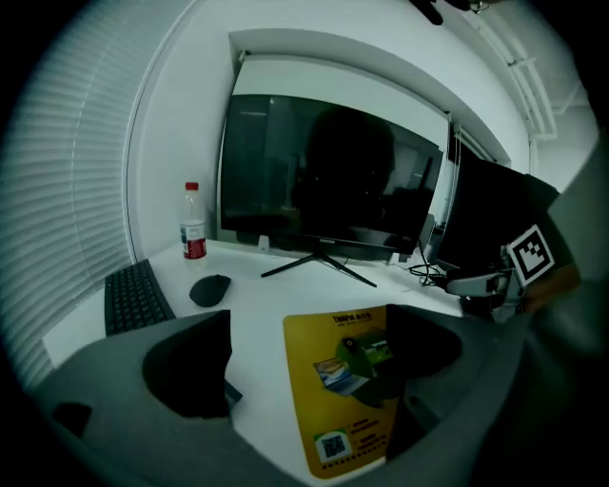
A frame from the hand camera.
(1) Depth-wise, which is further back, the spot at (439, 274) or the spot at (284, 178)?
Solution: The spot at (439, 274), it's more distant.
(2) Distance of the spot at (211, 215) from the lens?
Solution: Estimated at 66.7 centimetres.
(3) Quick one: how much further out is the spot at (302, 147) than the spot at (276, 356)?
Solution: The spot at (302, 147) sits 12.4 centimetres further back.
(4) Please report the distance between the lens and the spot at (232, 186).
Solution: Approximately 32.8 centimetres.
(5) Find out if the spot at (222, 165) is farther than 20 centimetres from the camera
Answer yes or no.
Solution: Yes.
